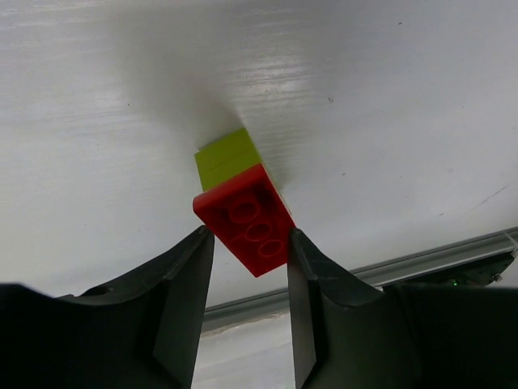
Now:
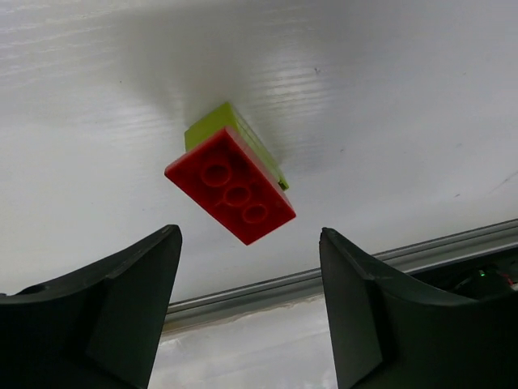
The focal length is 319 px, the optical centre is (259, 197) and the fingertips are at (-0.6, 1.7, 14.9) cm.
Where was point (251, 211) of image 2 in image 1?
[267, 246]
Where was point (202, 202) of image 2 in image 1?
[222, 236]
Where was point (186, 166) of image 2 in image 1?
[217, 204]
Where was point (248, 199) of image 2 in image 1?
[268, 235]
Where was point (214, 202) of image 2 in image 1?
[234, 236]
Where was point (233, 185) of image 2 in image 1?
[257, 222]
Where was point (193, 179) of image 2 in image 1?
[219, 215]
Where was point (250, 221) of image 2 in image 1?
[264, 255]
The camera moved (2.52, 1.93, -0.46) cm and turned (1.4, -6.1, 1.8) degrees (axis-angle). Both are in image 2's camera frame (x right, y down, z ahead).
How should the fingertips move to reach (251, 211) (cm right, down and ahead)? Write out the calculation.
Same point in image 1: (267, 246)
Lens distortion: small
With the camera's turn undone = (267, 246) rotated by (-1.4, 6.1, -1.8) degrees = (303, 254)
Shift in x = 303 - 251 = 52 px
Pixels from centre = 303 - 259 = 44 px
Depth = (focal length * move right - pixels from centre * move ahead) / shift = (319 * 2.52 - 44 * (-0.46)) / 52 = (803.88 - (-20.24)) / 52 = 824.12 / 52 = 15.8 cm
Right of the camera = (x - centre x) * depth / focal length = (251 - 259) * 15.8 / 319 = -0.4 cm
Down from the camera = (y - centre y) * depth / focal length = (211 - 197) * 15.8 / 319 = 0.7 cm
Offset = (right, down, depth) - fingertips = (-0.4, 0.7, 15.8) - (-0.6, 1.7, 14.9) = (0.2, -1.0, 0.9) cm
Between the fingers? maybe
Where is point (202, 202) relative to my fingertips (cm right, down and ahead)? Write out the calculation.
Same point in image 1: (222, 236)
Lens distortion: small
With the camera's turn undone = (222, 236) rotated by (-1.4, 6.1, -1.8) degrees = (257, 244)
Shift in x = 257 - 202 = 55 px
Pixels from centre = 257 - 259 = -2 px
Depth = (focal length * move right - pixels from centre * move ahead) / shift = (319 * 2.52 - (-2) * (-0.46)) / 55 = (803.88 - 0.92) / 55 = 802.96 / 55 = 14.6 cm
Right of the camera = (x - centre x) * depth / focal length = (202 - 259) * 14.6 / 319 = -2.6 cm
Down from the camera = (y - centre y) * depth / focal length = (202 - 197) * 14.6 / 319 = 0.2 cm
Offset = (right, down, depth) - fingertips = (-2.6, 0.2, 14.6) - (-0.6, 1.7, 14.9) = (-2.0, -1.5, -0.3) cm
Between the fingers? maybe
